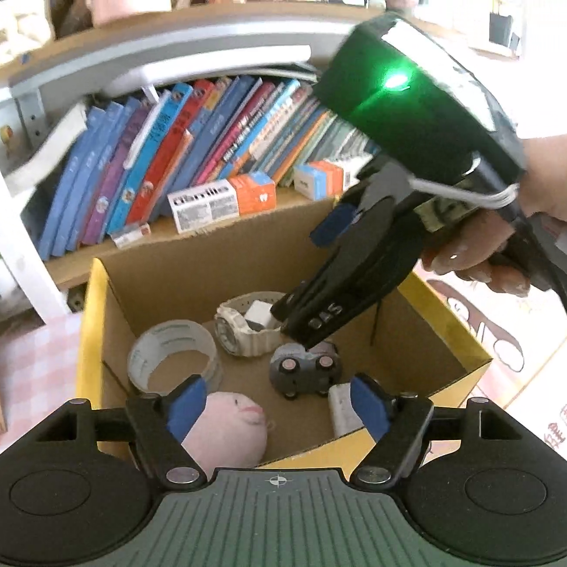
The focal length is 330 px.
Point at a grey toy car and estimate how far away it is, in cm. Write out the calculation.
Pixel: (306, 371)
Endpoints: (269, 374), (341, 363)
Size in pixels = √((341 − 269)² + (374 − 363)²) = 73 px
Physical size ≈ 6.0 cm
Distance = focal length × physical size / size in pixels = 330 × 6.0 / 73 = 27.1 cm
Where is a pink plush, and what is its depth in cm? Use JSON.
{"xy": [226, 429], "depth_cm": 20.8}
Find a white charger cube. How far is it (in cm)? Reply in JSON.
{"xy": [259, 312], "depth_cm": 32.3}
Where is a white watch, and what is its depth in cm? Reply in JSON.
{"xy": [234, 331], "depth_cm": 28.7}
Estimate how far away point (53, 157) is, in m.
0.287
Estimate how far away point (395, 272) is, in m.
0.121
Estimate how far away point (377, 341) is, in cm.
29.6
